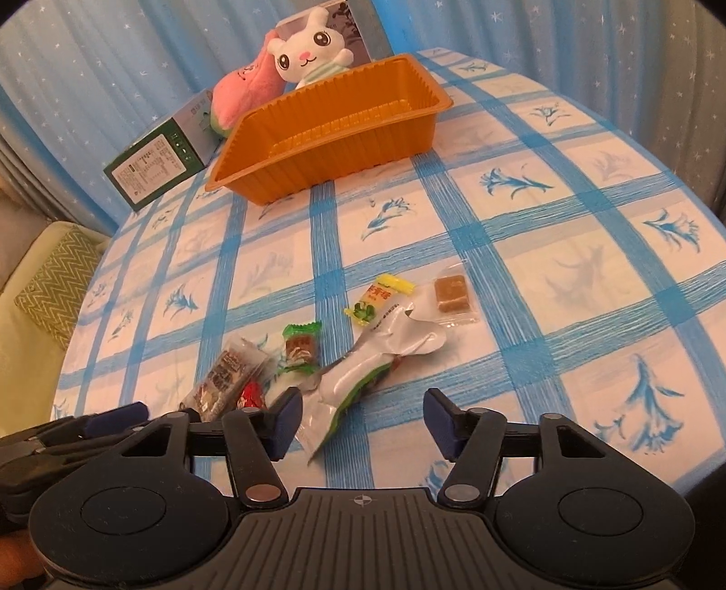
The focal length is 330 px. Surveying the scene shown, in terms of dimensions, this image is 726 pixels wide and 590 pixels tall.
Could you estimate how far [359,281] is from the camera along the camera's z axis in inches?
10.23

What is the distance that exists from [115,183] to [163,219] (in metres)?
0.209

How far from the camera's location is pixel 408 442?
0.587ft

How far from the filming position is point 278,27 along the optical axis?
1.394ft

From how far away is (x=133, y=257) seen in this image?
1.476 feet

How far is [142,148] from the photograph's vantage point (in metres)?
0.483

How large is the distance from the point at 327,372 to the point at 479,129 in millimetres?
319

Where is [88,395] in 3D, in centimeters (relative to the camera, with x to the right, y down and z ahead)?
(-33.7, 10.1, 30.7)

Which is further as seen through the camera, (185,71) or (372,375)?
(185,71)

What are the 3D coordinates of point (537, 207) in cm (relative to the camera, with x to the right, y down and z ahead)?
(14.2, -8.7, 24.0)

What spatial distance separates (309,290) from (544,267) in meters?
0.181

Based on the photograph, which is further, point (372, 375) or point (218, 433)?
point (372, 375)

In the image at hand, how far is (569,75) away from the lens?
56.8cm

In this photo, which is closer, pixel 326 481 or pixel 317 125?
pixel 326 481

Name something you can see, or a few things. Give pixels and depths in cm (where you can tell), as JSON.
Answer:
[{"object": "green cushion", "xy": [49, 282]}, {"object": "white packet", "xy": [386, 358], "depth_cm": 19.1}]

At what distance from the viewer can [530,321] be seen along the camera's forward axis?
19.3cm

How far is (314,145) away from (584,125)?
1.000 ft

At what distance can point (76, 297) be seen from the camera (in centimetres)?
90.3
